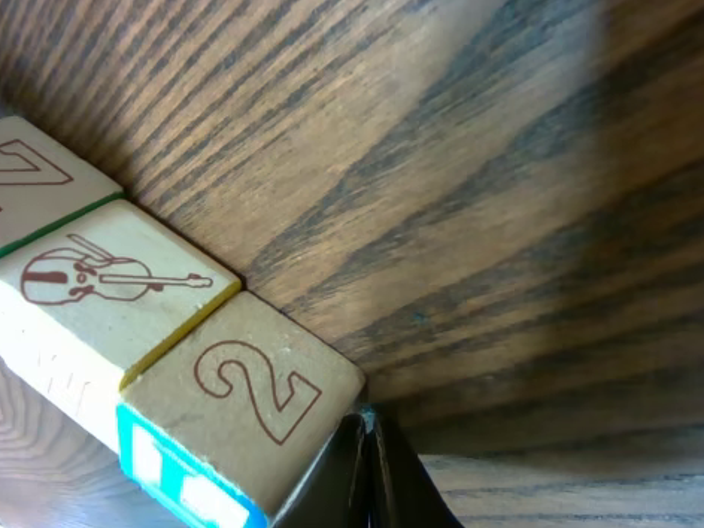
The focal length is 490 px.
The point at x=385, y=464 lies at roughly 7.1 centimetres from the camera.
The z-distance from the camera to the point at x=407, y=233 is 7.0 centimetres.
The point at x=308, y=240 appears at a camera distance of 8.1 centimetres.
